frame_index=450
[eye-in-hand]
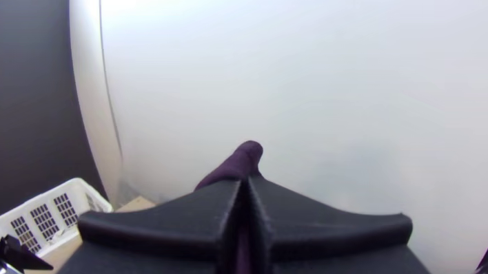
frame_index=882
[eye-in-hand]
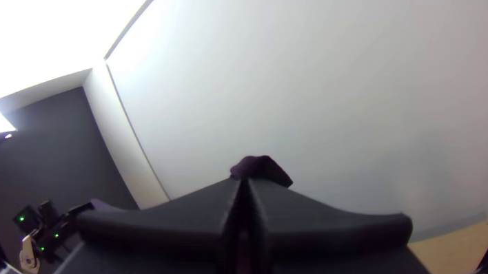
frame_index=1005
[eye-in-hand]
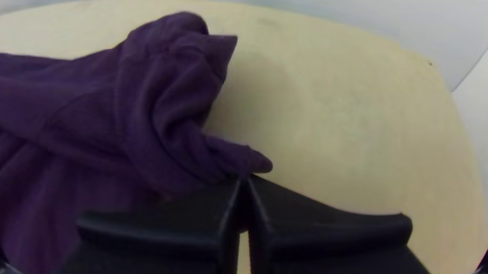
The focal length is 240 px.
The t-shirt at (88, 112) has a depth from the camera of 13.6 cm.
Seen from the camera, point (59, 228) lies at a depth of 12.4 cm.
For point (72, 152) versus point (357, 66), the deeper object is point (357, 66).
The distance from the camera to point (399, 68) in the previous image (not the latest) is 52.9 cm.
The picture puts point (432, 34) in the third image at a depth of 37.3 cm.
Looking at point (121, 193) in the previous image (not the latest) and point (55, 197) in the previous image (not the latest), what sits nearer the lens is point (55, 197) in the previous image (not the latest).
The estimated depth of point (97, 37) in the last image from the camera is 23.6 cm.
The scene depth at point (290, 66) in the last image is 24.1 cm.
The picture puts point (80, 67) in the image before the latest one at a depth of 131.9 cm.
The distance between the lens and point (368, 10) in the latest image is 37.2 cm.
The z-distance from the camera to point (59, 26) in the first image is 105.7 cm.
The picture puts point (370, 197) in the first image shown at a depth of 48.5 cm.
